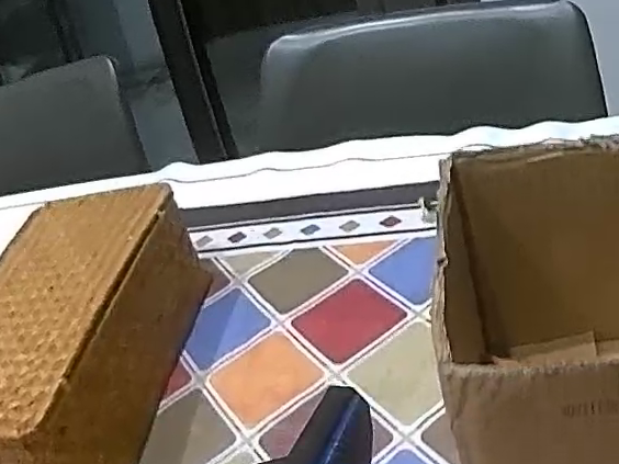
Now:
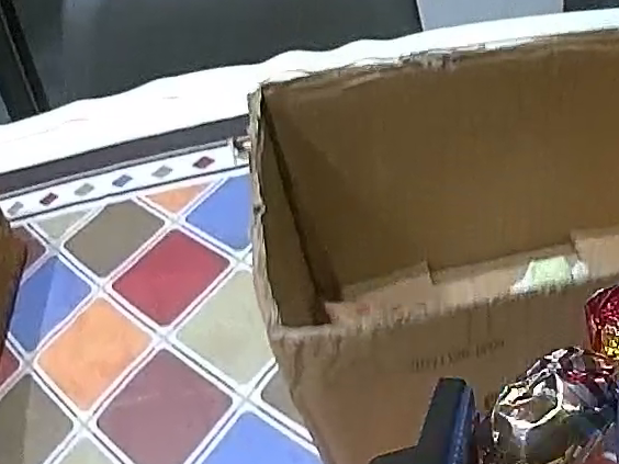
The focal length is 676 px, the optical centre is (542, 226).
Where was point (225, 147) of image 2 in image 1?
[413, 209]
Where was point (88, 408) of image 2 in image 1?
[252, 427]
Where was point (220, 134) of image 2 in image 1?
[409, 197]
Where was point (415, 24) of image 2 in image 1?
[600, 108]
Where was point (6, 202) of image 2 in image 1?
[195, 234]
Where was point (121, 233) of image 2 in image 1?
[304, 276]
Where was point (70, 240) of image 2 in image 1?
[255, 277]
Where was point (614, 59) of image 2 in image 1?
out of view
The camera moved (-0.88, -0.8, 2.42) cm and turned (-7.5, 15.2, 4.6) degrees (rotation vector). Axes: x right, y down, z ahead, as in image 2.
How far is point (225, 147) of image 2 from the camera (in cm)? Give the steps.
Same point in image 1: (413, 209)
Lens distortion: too large to triangulate
Estimated depth: about 49.2 cm
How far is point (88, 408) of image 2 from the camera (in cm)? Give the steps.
Same point in image 1: (252, 427)
Lens distortion: too large to triangulate
Estimated depth: about 31.6 cm
